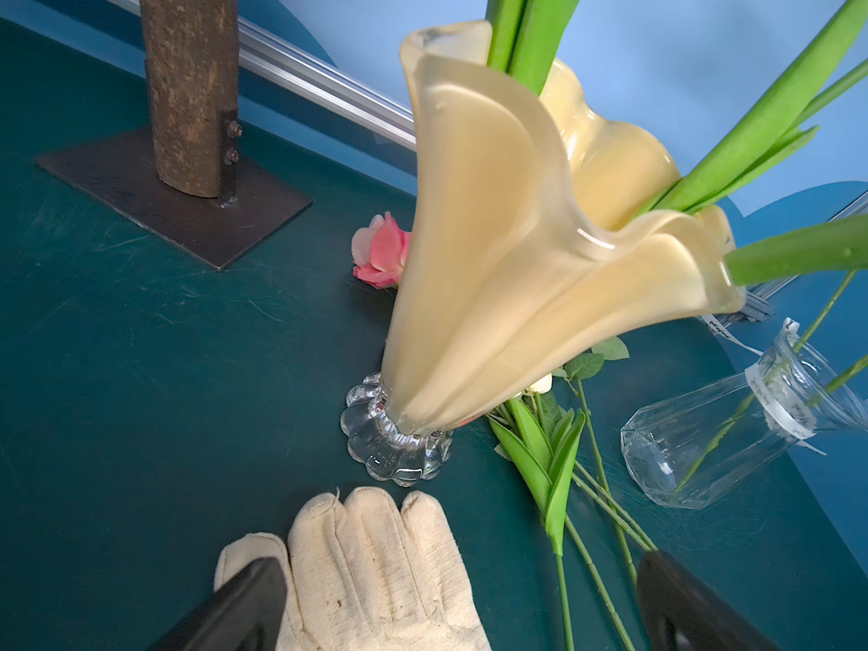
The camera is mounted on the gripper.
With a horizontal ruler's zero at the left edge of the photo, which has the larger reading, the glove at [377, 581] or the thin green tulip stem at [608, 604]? the thin green tulip stem
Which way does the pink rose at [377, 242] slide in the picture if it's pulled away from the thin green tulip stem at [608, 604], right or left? left
